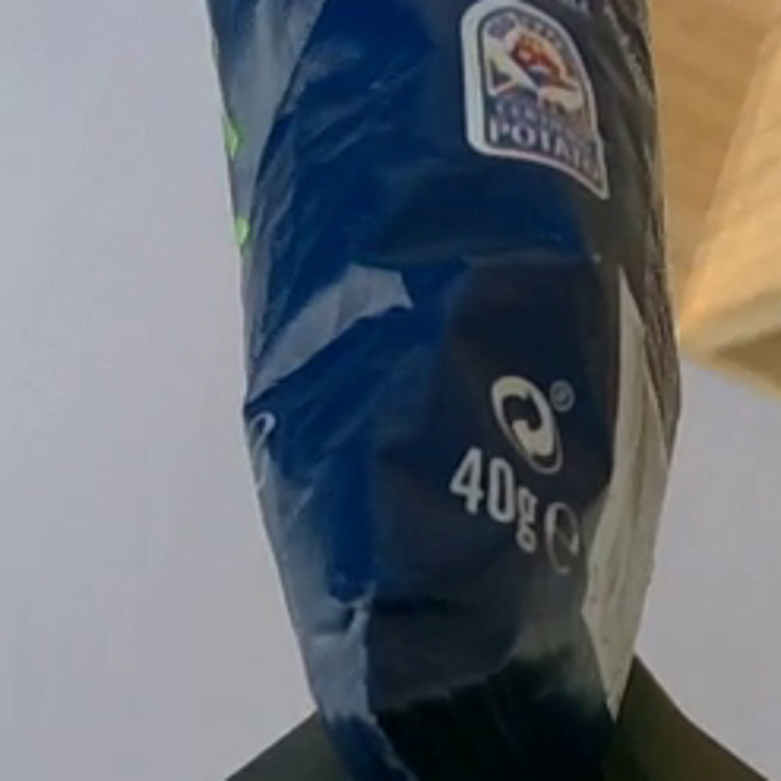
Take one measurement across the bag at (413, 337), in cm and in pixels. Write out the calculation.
Real size ≈ 3.6 cm
Edges: (248, 352), (667, 314)
Size in the image = √((667 - 248)² + (352 - 314)²) = 421 px
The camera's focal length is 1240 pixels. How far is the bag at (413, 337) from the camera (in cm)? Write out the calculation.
Distance from the camera = focal length × real size / size in the image = 1240 × 3.6 / 421 = 10.6 cm
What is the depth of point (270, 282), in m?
0.097
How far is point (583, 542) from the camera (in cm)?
9.2
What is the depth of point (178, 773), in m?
0.749
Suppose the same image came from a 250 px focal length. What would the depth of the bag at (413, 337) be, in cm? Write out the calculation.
Distance from the camera = focal length × real size / size in the image = 250 × 3.6 / 421 = 2.1 cm
